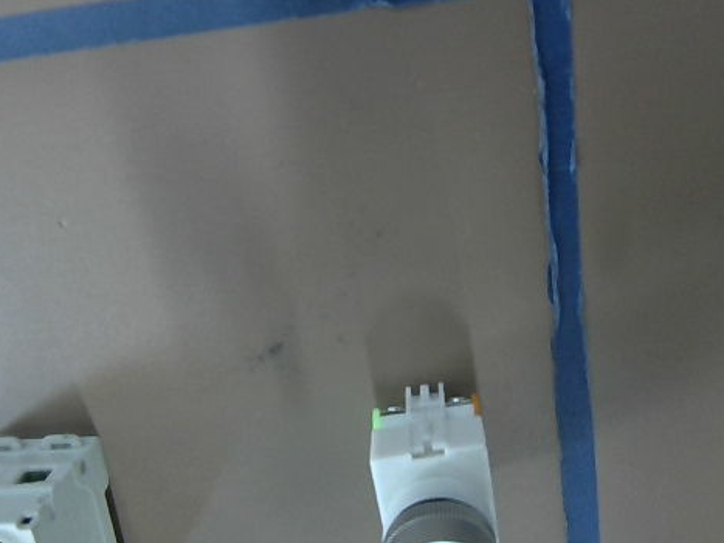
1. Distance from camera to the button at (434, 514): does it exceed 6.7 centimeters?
Yes.
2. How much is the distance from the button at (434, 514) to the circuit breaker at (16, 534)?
~10.3 centimeters.
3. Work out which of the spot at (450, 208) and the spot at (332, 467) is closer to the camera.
The spot at (450, 208).
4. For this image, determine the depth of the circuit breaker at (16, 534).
~18.0 centimeters.
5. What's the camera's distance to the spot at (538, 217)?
~18.8 centimeters.
